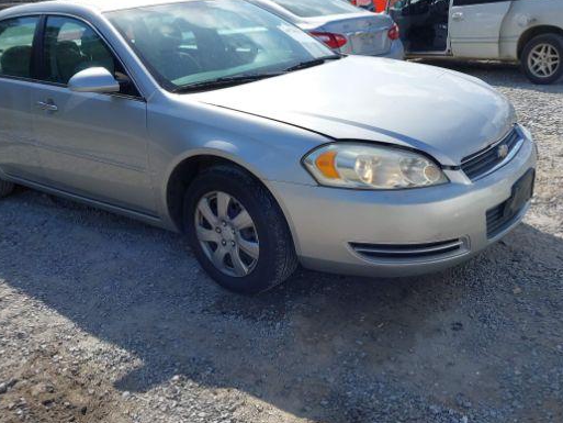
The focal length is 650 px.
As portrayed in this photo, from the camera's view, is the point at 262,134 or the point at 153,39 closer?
the point at 262,134

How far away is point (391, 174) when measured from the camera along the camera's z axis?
297 centimetres

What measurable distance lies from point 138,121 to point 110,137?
285 mm

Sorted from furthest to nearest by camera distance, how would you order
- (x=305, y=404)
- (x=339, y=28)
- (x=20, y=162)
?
(x=339, y=28), (x=20, y=162), (x=305, y=404)

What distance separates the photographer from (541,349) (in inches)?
116

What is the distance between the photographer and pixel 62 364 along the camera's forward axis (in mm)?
3139

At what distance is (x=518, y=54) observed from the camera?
876 centimetres

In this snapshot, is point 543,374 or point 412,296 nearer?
point 543,374

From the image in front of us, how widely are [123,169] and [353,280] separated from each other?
149 centimetres

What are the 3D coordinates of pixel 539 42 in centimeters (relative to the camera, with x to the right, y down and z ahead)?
(333, -218, 845)

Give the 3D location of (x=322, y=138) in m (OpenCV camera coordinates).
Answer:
(0.19, -0.34, 3.02)

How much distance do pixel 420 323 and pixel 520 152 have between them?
1088mm

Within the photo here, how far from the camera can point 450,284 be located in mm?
3543

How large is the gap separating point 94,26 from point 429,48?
723cm

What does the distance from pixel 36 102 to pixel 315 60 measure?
73.0 inches

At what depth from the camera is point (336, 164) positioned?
299cm

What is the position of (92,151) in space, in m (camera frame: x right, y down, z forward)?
(-1.16, -0.37, 3.97)

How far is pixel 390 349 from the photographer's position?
304cm

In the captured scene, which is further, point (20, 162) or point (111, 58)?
point (20, 162)

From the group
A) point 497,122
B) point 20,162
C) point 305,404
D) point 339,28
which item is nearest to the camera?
point 305,404

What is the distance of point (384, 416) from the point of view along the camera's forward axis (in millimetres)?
2625

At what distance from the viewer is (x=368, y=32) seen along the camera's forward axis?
26.2 ft

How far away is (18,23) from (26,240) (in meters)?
1.54
